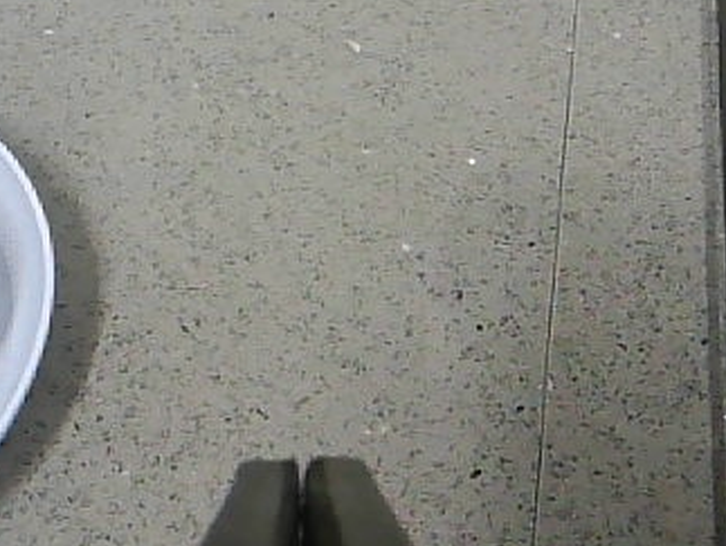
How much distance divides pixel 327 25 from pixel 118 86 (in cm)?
9.5

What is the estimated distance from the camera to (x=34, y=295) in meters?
0.35

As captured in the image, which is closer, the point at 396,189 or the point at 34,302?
the point at 34,302

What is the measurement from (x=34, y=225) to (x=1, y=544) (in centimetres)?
10.4

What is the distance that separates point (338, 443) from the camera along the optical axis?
35.5 centimetres

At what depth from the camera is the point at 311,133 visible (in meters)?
0.44

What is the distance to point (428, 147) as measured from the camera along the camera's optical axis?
0.44m

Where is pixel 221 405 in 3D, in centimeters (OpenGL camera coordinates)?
(-4.6, -4.3, -36.0)

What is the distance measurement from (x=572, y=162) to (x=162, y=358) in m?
0.18

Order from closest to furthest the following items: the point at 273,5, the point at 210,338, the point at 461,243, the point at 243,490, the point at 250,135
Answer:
the point at 243,490
the point at 210,338
the point at 461,243
the point at 250,135
the point at 273,5

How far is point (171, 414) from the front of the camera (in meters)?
0.36

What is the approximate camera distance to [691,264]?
413 mm

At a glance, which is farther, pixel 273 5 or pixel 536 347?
pixel 273 5

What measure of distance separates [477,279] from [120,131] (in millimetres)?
152

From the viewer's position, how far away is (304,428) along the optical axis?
0.36m

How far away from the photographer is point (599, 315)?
39.5 cm

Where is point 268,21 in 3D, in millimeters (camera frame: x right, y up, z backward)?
(-41, 110, -483)

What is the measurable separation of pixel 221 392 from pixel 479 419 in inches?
3.32

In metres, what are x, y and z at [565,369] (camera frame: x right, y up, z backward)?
(0.068, -0.032, -0.379)

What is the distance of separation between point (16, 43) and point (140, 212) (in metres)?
0.11

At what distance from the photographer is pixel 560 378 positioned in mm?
377

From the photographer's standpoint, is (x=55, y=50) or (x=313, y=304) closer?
(x=313, y=304)

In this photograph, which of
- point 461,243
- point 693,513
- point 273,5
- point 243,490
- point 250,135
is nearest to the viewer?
point 243,490
